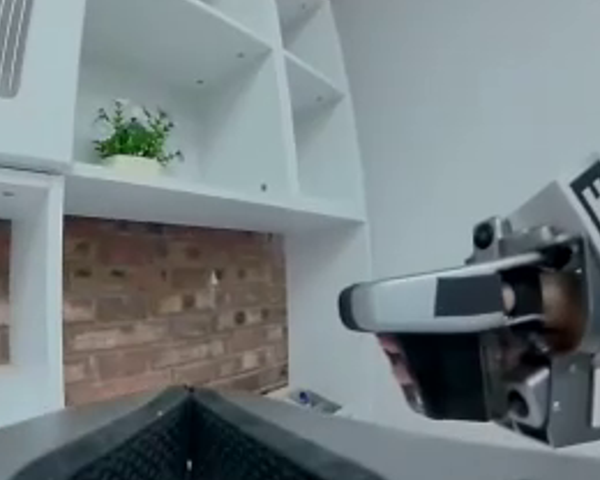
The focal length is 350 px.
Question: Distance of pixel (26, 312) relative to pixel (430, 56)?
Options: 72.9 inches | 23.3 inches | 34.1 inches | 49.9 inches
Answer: 49.9 inches

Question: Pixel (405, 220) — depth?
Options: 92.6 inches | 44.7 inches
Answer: 44.7 inches

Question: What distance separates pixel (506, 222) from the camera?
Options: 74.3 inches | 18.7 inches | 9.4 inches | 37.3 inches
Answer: 9.4 inches

